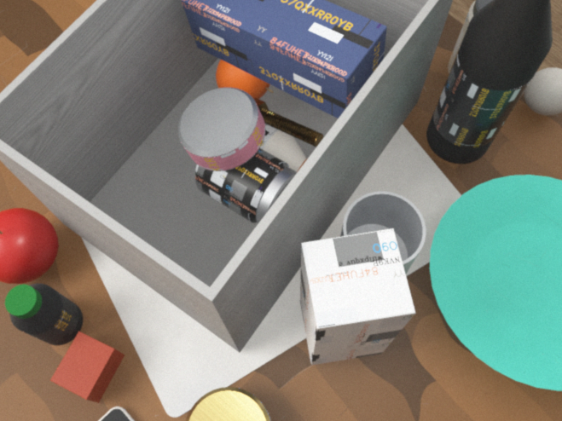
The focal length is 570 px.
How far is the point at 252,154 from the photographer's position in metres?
0.565

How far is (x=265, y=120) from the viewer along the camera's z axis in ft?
2.053

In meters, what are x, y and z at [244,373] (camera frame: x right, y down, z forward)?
(-0.038, 0.170, 0.593)

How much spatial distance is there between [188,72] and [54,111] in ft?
0.701

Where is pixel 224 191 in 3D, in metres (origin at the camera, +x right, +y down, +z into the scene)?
(-0.058, -0.020, 0.587)

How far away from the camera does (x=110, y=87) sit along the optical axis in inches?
23.16

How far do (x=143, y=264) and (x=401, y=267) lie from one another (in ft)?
0.701

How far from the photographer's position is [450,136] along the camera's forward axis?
0.645 meters

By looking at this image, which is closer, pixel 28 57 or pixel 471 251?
pixel 471 251

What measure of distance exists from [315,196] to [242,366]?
0.210 metres

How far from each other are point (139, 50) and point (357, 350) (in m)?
0.382

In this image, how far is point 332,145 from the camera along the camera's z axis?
45.6 cm

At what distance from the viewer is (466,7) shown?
1.955 metres

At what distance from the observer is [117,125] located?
636mm

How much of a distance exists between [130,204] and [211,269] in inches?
5.09

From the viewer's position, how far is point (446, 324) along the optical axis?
61.2 centimetres

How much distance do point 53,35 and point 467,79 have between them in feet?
1.846

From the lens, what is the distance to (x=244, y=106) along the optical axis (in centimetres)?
55.9

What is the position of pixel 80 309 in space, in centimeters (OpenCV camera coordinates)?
(-22.3, 11.1, 62.6)
